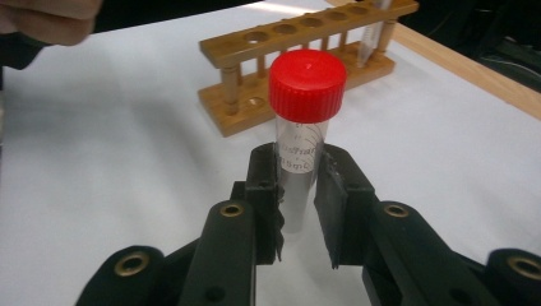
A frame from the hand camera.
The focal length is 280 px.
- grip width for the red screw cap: 16 mm
